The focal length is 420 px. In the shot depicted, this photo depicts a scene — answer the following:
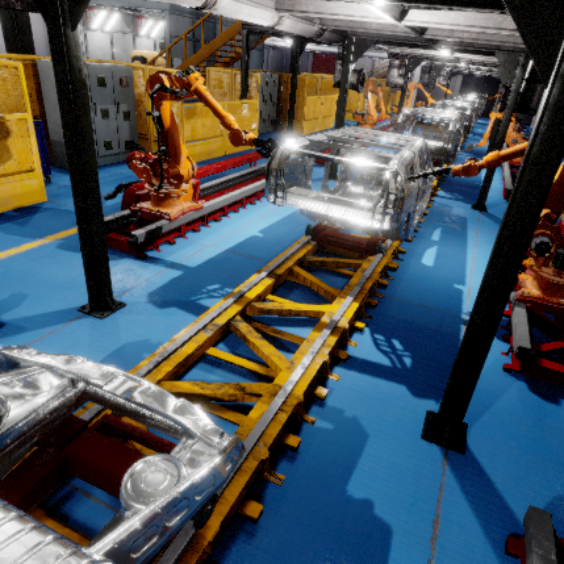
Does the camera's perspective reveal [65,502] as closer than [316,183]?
Yes

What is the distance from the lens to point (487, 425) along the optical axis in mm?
3747

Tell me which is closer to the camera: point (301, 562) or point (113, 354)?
point (301, 562)

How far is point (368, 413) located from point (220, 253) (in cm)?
370

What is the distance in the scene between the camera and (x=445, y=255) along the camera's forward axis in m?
7.28

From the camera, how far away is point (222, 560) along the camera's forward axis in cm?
263

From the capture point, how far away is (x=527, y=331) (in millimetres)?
4498

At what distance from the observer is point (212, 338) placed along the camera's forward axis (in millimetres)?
4374

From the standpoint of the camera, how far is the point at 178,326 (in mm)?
4793

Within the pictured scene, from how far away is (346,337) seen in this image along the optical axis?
4.73m

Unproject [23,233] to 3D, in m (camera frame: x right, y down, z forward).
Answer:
(-3.90, -0.74, 6.67)

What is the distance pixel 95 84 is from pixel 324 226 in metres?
6.71

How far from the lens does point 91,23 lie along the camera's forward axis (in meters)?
25.6

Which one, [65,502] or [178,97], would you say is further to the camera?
[178,97]

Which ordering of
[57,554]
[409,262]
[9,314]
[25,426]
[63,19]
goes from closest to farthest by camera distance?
[57,554]
[25,426]
[63,19]
[9,314]
[409,262]

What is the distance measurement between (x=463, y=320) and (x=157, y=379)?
385 centimetres

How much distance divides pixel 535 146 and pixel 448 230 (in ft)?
20.9

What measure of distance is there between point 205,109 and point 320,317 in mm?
8592

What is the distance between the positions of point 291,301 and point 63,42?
341cm

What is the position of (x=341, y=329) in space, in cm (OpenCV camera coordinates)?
(66, 52, 458)

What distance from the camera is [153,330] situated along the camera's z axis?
15.4 feet

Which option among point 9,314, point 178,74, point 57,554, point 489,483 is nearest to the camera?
point 57,554

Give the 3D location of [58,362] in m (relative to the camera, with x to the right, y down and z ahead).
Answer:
(-1.36, 0.49, 2.69)
